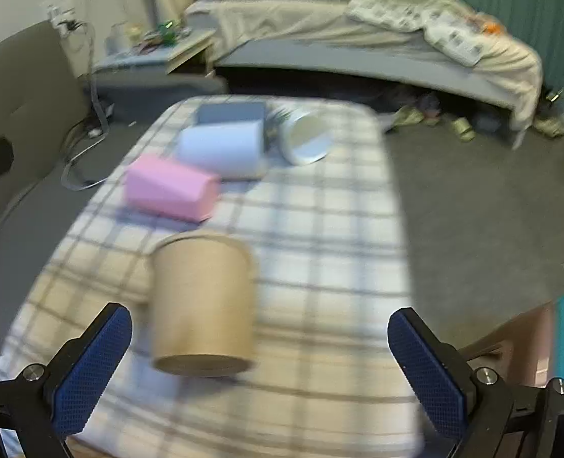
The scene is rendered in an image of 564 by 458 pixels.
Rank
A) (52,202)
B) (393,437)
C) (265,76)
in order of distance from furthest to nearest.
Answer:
(265,76)
(52,202)
(393,437)

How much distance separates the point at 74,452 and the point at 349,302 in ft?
0.904

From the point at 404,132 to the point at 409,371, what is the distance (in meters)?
1.619

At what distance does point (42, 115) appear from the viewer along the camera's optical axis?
71.1 centimetres

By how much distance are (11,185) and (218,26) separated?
4.096ft

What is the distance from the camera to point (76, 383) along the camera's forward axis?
0.213ft

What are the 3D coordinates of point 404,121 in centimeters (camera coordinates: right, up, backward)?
(67.3, 57.4, -154.0)

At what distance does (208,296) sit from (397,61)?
155.1 centimetres

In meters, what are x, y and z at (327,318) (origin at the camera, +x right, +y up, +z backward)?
(0.040, -0.078, -0.267)

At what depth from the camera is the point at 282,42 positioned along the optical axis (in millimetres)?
1371

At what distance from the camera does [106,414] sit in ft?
0.629

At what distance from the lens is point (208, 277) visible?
202mm

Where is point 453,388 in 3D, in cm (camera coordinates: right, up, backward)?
(4.6, -4.2, -6.6)

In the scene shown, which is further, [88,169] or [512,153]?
[512,153]

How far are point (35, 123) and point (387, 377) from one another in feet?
3.428

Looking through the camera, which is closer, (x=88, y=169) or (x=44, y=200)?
(x=44, y=200)

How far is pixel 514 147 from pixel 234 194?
1879 mm

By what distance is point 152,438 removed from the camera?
18.2cm

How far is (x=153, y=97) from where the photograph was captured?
88.0cm

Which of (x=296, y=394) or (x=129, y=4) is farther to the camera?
(x=129, y=4)

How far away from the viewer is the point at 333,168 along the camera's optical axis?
0.416m

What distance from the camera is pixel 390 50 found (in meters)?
1.289

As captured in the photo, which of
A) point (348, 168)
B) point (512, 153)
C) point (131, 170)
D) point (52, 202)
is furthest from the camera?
point (512, 153)
